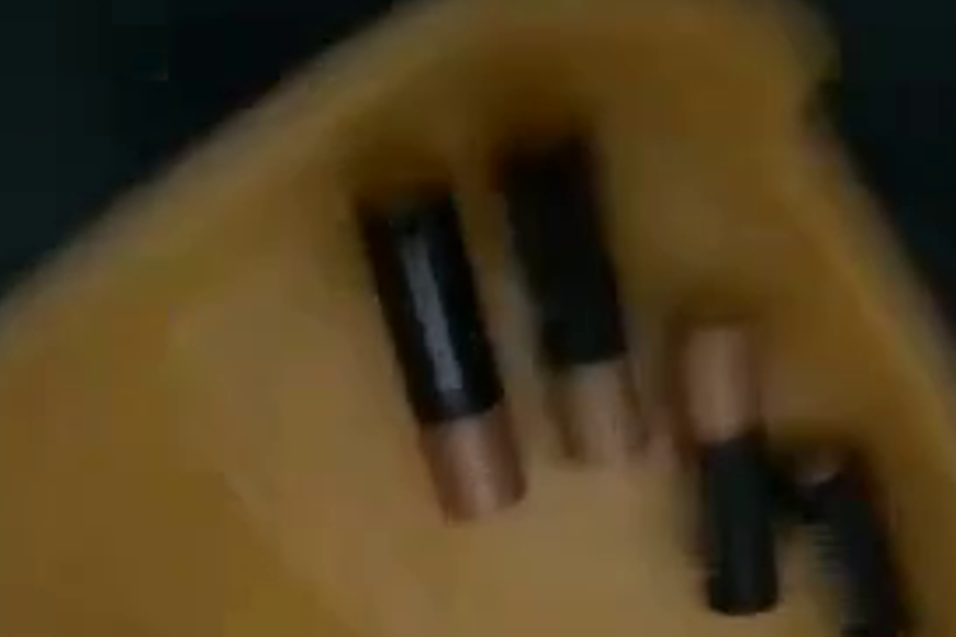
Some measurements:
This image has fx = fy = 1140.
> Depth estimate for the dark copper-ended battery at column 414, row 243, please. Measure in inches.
about 6.0 inches
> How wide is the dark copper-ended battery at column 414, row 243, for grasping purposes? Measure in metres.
about 0.013 metres
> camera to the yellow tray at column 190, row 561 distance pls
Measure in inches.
about 6.6 inches
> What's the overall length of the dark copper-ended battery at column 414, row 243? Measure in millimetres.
about 48 millimetres
